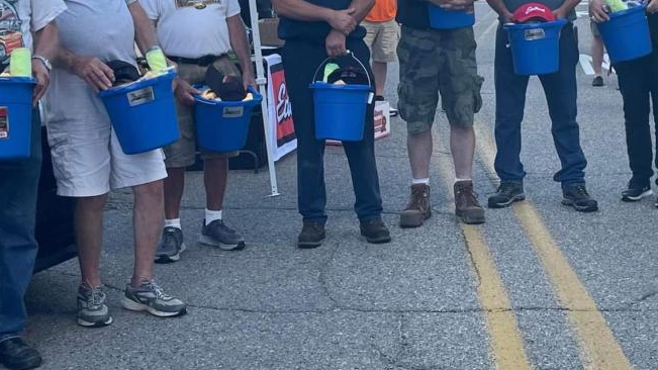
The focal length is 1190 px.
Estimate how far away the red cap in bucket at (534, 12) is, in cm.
718.4
